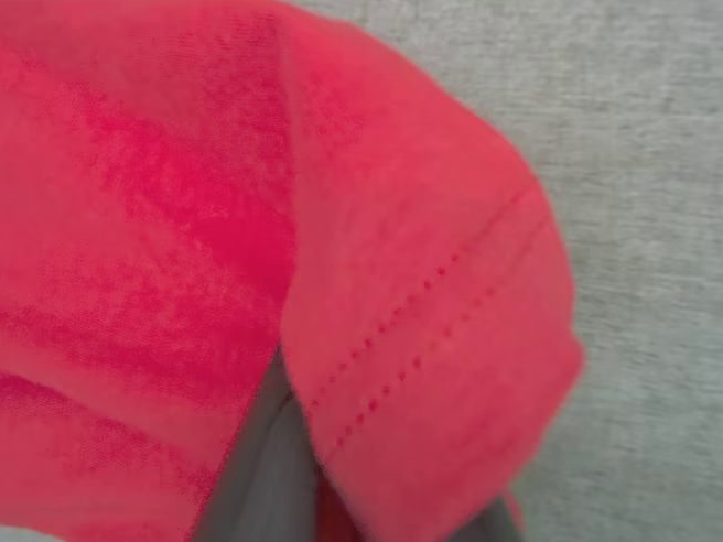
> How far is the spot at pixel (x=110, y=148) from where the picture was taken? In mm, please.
126 mm
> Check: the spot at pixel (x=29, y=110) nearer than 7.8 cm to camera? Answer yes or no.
no
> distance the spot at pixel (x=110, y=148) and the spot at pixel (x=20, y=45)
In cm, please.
3.7 cm
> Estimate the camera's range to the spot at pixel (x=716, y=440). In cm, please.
10.9 cm
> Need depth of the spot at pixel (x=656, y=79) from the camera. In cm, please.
10.2 cm
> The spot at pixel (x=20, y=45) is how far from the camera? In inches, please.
5.0 in
